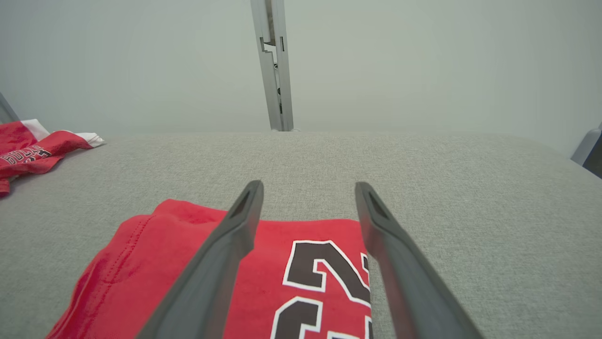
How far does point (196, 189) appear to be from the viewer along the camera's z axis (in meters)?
0.29

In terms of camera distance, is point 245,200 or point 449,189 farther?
point 449,189

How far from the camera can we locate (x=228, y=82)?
0.68 m

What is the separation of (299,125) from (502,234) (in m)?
0.59

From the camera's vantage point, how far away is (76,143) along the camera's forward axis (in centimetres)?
40.8

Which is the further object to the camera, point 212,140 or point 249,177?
point 212,140

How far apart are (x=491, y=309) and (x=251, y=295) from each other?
17.7cm

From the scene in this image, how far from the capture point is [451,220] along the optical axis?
9.15 inches

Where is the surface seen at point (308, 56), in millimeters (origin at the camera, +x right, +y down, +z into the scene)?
(24, -302, 627)

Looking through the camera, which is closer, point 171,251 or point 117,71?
point 171,251

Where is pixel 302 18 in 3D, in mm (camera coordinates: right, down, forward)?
(7, -378, 579)

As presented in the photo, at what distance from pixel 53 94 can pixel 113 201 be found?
2.687ft

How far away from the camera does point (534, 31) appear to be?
0.54 meters

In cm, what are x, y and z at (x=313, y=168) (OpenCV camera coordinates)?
(1.8, 0.1, 31.6)

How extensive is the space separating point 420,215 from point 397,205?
24mm

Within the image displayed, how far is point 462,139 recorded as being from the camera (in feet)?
1.27

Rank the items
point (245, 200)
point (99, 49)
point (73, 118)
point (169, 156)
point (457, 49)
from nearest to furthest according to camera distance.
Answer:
point (245, 200), point (169, 156), point (457, 49), point (99, 49), point (73, 118)

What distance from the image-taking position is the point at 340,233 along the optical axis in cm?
19.1

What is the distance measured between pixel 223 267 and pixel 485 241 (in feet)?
0.81

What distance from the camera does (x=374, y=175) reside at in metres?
0.30

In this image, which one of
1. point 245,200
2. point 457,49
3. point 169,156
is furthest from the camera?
point 457,49

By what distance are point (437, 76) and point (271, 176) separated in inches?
22.87

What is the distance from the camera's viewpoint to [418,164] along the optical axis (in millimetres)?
315
